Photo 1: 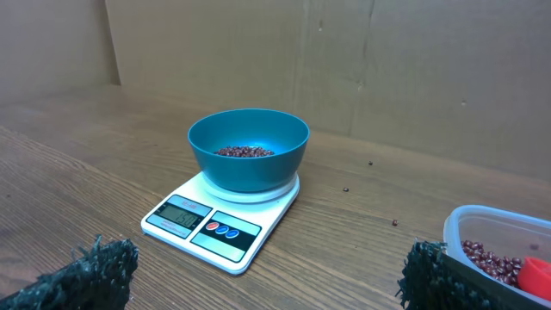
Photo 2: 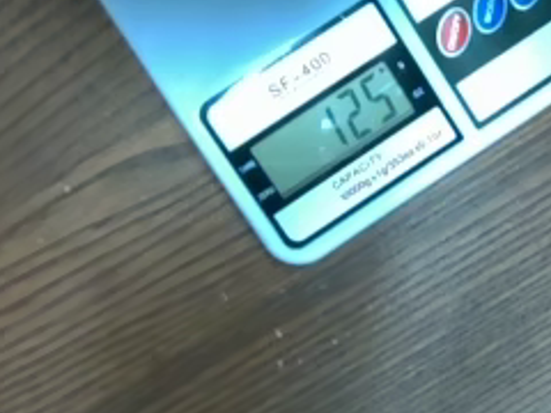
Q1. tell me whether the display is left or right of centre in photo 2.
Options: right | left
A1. right

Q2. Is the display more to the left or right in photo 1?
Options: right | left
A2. left

